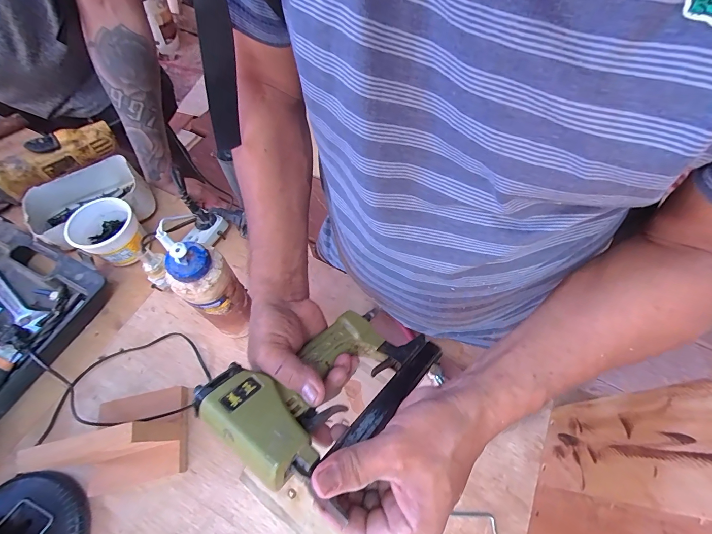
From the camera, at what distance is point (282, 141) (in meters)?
0.325

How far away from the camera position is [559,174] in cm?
16.4

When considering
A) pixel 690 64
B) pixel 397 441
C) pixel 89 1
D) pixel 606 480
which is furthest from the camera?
pixel 89 1

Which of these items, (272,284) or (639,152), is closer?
(639,152)

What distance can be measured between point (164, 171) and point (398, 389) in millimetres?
601

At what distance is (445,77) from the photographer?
0.166 m

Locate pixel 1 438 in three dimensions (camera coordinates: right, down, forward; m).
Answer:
(-0.468, 0.227, 0.426)

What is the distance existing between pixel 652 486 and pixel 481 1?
36.7 centimetres

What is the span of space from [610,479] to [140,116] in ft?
2.621

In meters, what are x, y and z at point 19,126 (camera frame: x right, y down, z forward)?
(-0.786, -0.329, 0.754)

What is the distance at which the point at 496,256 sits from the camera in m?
0.231

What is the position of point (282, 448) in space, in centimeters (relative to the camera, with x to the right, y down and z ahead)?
(-5.2, 12.9, 22.9)

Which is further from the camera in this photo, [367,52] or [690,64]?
[367,52]

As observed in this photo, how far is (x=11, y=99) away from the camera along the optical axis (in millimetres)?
637

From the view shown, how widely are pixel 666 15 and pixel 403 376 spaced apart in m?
0.280

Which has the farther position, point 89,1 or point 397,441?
point 89,1

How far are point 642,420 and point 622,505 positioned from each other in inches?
2.95

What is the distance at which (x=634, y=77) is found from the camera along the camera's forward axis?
0.419 ft

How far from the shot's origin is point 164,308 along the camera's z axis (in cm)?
50.4

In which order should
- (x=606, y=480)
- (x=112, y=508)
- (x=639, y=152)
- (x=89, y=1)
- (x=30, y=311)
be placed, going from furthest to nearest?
(x=30, y=311) > (x=89, y=1) > (x=112, y=508) > (x=606, y=480) > (x=639, y=152)

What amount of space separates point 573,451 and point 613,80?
399mm

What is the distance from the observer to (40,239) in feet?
1.736

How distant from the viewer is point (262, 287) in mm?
318
